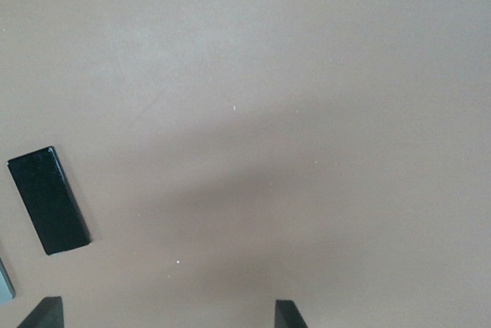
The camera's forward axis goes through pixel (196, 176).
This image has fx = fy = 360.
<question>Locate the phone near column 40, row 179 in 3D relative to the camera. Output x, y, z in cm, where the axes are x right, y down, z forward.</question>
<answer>-23.0, 0.4, 52.8</answer>
